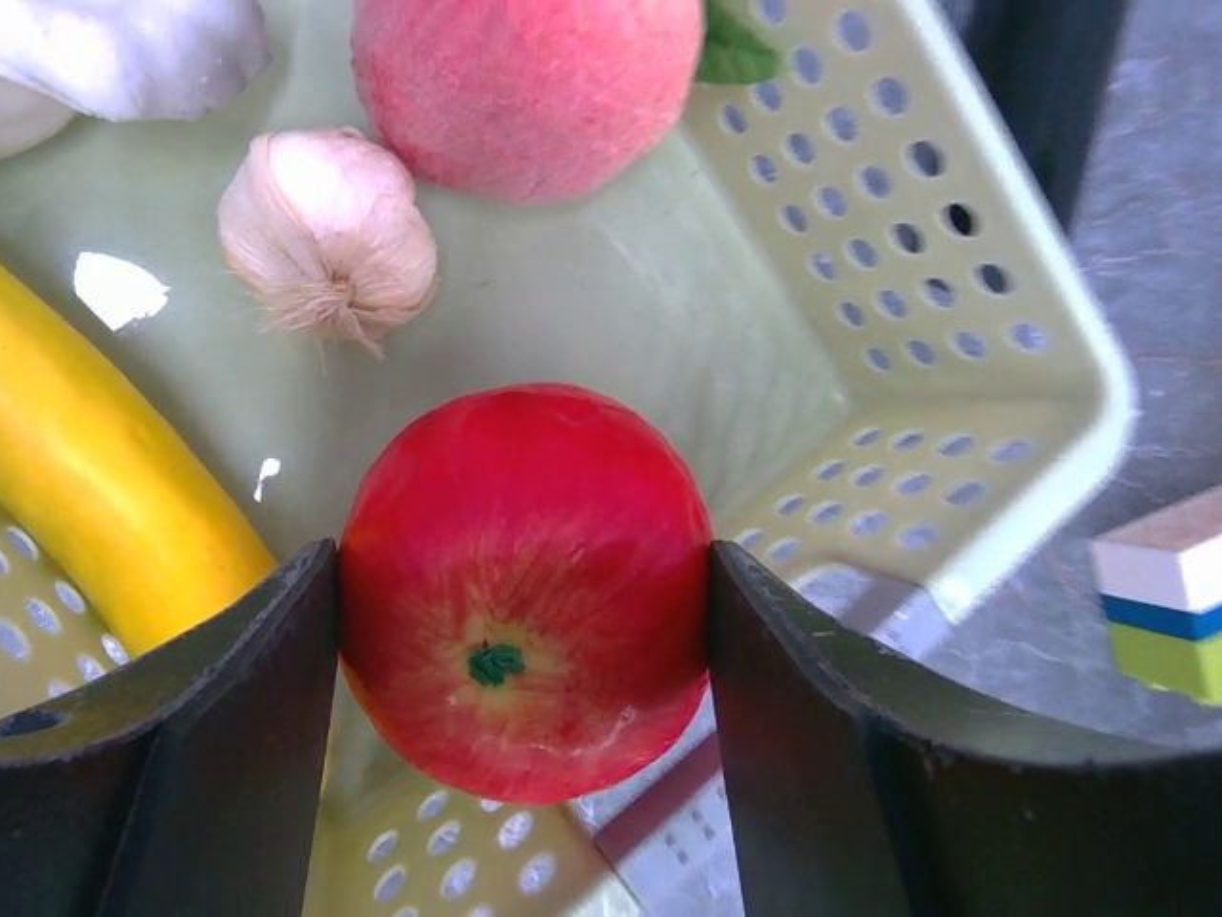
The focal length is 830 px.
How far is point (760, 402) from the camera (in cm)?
23.8
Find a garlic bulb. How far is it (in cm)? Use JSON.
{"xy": [321, 224], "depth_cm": 16.2}
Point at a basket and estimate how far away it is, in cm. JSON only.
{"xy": [810, 287], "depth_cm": 22.9}
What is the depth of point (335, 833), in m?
0.208
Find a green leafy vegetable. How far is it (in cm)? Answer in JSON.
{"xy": [737, 62], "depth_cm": 18.5}
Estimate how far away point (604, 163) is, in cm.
18.1
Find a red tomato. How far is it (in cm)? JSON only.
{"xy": [529, 530], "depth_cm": 12.3}
